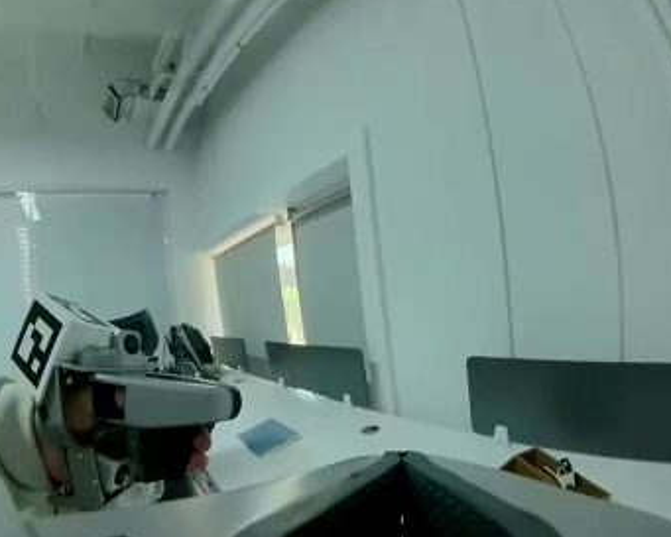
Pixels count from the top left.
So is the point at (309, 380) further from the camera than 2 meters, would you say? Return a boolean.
false
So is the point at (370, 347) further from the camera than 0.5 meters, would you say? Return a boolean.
true
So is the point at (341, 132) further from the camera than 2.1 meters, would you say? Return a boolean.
false
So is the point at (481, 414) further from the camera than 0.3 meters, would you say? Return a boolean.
true
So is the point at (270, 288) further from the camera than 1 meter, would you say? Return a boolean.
true
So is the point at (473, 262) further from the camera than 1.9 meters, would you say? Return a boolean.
false
